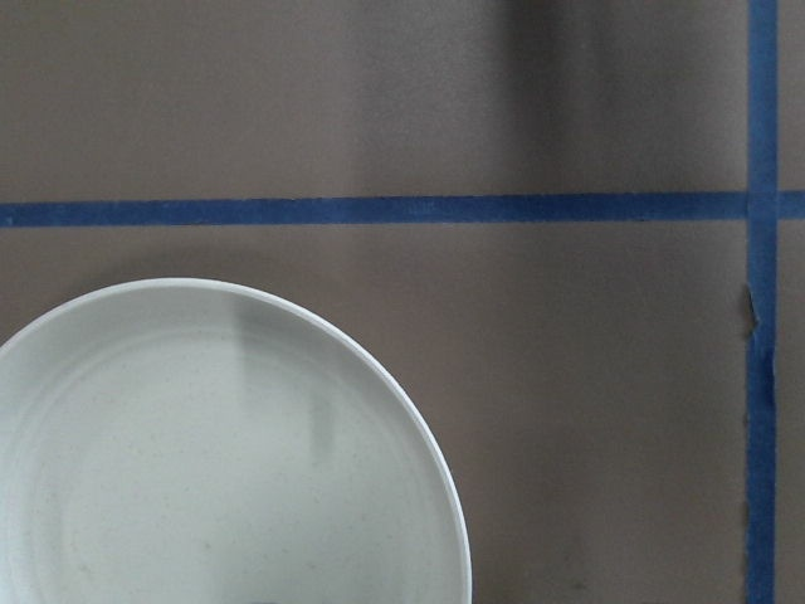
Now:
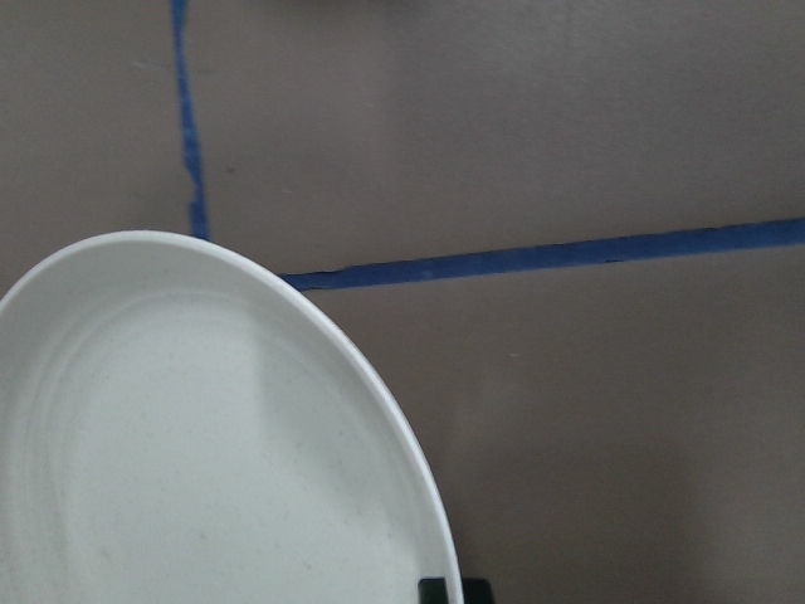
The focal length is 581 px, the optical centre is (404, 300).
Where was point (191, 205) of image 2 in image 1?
out of view
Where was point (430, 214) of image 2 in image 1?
[13, 157]
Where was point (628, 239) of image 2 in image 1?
[207, 204]
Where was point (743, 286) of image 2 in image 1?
[310, 262]
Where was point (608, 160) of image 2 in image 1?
[193, 118]
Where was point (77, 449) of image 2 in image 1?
out of view
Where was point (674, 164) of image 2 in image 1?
[256, 129]
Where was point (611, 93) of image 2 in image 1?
[202, 48]
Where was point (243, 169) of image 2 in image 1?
out of view
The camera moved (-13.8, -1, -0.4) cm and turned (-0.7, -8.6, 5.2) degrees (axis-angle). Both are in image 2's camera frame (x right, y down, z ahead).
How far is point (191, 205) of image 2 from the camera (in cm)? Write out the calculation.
In image 1: out of view, so can't triangulate
Depth ≈ 28.8 cm
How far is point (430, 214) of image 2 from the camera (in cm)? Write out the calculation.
In image 1: (13, 157)
Lens distortion: small
Corrected for the turn = (13, 157) rotated by (0.7, 8.6, -5.2) degrees = (118, 191)
Parallax in x = 118 − 430 = -312 px
Pixels from centre = 118 − 404 = -286 px
Depth = (focal length × move right − pixels from centre × move ahead) ÷ parallax = (581 × (-13.8) − (-286) × (-0.4)) ÷ (-312) = (-8017.8 − 114.4) ÷ (-312) = -8132.2 ÷ (-312) = 26.1 cm
